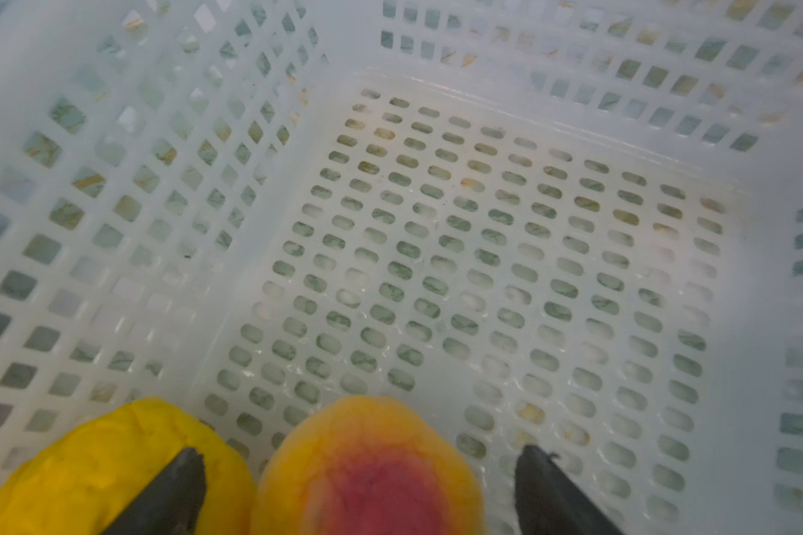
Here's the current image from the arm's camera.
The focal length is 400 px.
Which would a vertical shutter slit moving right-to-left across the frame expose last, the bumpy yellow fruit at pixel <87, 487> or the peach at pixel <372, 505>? The bumpy yellow fruit.
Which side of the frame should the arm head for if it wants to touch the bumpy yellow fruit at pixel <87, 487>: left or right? Left.
